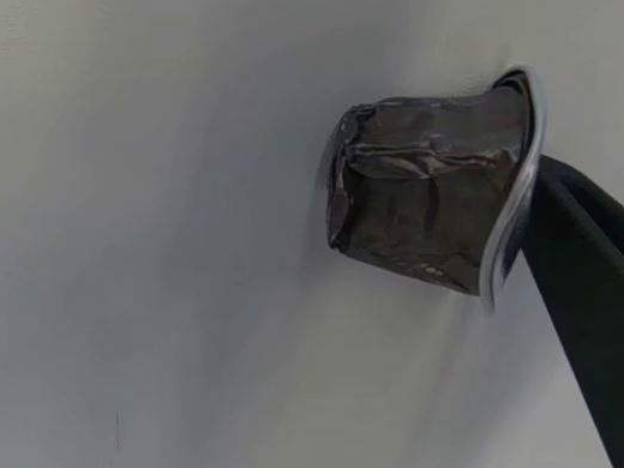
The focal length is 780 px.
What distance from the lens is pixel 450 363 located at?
0.158 meters

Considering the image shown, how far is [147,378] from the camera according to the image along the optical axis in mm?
149

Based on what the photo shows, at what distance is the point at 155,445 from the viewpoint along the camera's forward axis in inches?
6.28

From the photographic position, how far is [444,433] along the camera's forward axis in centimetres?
16.9

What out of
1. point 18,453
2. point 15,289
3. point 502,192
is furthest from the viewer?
point 18,453

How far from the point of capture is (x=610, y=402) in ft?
0.341

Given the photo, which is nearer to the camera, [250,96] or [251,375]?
[250,96]

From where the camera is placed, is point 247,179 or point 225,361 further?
point 225,361

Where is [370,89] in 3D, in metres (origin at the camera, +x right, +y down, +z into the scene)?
(0.008, -0.022, 0.123)

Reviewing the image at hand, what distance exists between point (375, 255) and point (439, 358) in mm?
44

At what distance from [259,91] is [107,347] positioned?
0.191ft

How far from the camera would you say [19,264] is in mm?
130

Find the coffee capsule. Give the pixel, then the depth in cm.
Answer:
(431,181), 11.2 cm

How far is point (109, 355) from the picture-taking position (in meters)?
0.144

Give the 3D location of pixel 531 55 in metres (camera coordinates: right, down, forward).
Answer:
(0.032, -0.027, 0.125)

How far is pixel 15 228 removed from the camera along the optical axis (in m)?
0.126

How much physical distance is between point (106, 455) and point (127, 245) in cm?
5.4
